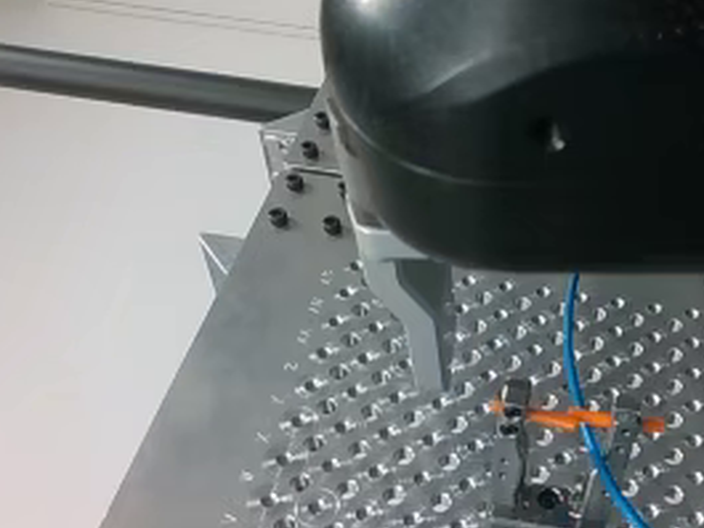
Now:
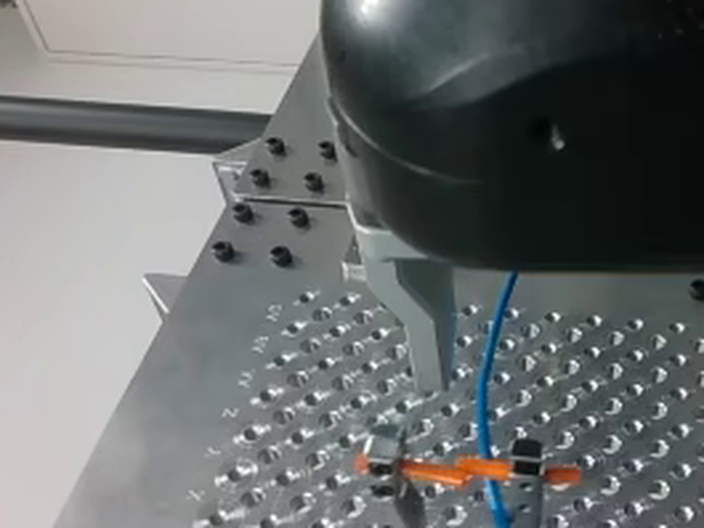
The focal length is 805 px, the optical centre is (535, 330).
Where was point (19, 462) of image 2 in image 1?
[14, 406]
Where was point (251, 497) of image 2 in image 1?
[312, 442]
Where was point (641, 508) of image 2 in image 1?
[658, 471]
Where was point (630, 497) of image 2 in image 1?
[649, 461]
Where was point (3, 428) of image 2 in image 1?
out of view
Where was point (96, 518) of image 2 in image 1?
[174, 453]
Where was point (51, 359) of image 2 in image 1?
[47, 306]
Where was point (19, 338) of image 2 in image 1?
[15, 283]
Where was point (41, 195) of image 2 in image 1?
[39, 141]
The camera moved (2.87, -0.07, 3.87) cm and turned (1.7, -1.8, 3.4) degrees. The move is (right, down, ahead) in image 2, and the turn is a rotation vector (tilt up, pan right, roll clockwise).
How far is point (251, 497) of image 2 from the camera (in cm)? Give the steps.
Same point in image 1: (312, 442)
Lens distortion: small
Without the rotation = (312, 442) rotated by (-1.7, 1.8, -3.4) degrees = (346, 478)
Disparity in x = 346 − 251 = 95 px
Pixels from centre = 346 − 535 = -189 px
Depth = (focal length × move right − pixels from centre × move ahead) / disparity = (805 × 2.87 − (-189) × 3.87) / 95 = (2310.35 − (-731.43)) / 95 = 3041.78 / 95 = 32.0 cm
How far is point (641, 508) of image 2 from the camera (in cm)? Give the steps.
Same point in image 1: (658, 471)
Lens distortion: small
Without the rotation = (658, 471) rotated by (-1.7, 1.8, -3.4) degrees = (694, 488)
Disparity in x = 694 − 641 = 53 px
Pixels from centre = 694 − 535 = 159 px
Depth = (focal length × move right − pixels from centre × move ahead) / disparity = (805 × 2.87 − 159 × 3.87) / 53 = (2310.35 − 615.33) / 53 = 1695.02 / 53 = 32.0 cm
